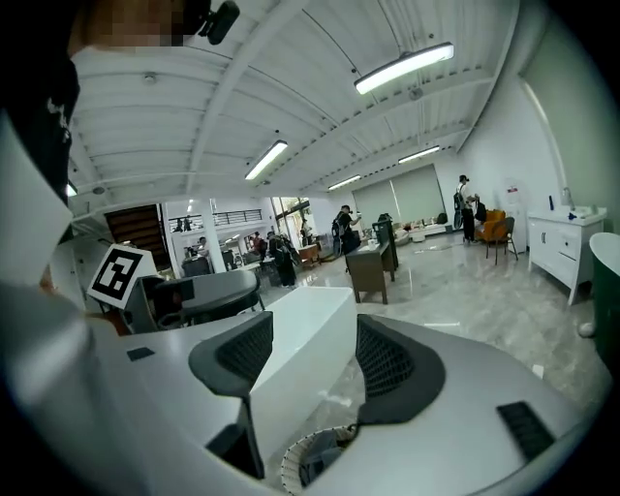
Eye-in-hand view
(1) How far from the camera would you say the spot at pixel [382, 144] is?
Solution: approximately 9.9 ft
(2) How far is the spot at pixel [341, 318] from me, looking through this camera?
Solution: approximately 3.6 ft
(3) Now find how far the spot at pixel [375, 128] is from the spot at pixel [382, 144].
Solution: approximately 2.7 ft
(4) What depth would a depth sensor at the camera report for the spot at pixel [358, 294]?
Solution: approximately 6.8 ft
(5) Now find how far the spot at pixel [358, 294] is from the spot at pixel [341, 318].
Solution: approximately 3.6 ft
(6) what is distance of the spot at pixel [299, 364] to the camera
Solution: approximately 2.3 ft
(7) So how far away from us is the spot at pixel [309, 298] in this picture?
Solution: approximately 4.9 ft
